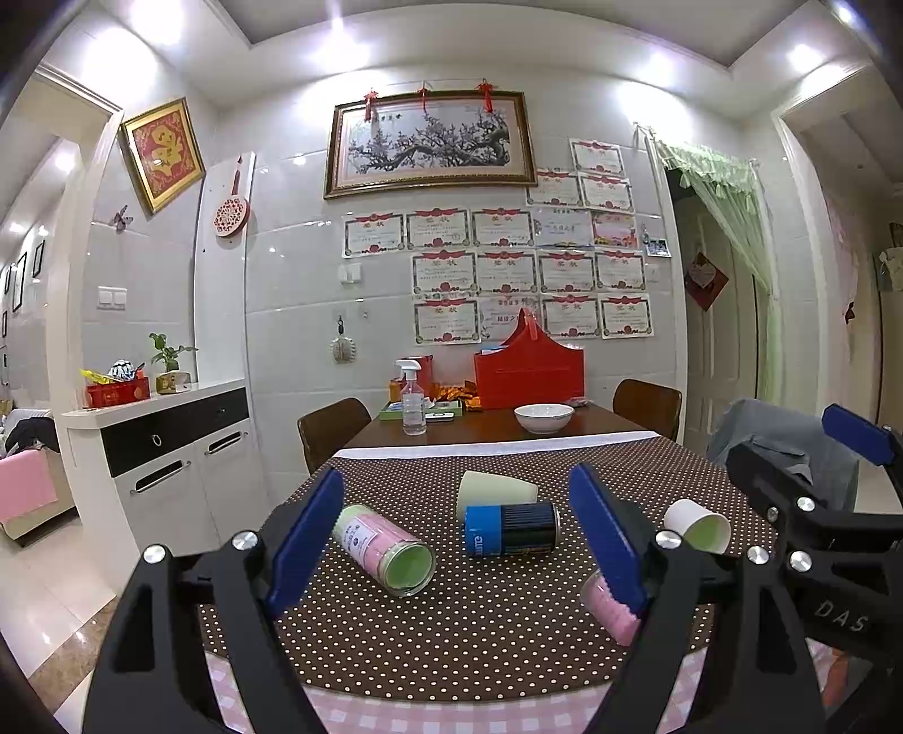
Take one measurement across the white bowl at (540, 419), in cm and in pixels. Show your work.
True span ≈ 14.7 cm
Edges: (517, 419), (570, 419)
Apparent span = 570 - 517 = 53 px
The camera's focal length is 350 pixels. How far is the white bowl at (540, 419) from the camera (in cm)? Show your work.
Depth = focal length · true span / apparent span = 350 · 14.7 / 53 = 97.1 cm
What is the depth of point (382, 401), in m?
1.500
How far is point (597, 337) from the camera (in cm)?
147.5
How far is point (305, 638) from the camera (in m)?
0.246
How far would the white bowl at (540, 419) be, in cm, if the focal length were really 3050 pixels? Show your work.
Depth = focal length · true span / apparent span = 3050 · 14.7 / 53 = 845.9 cm
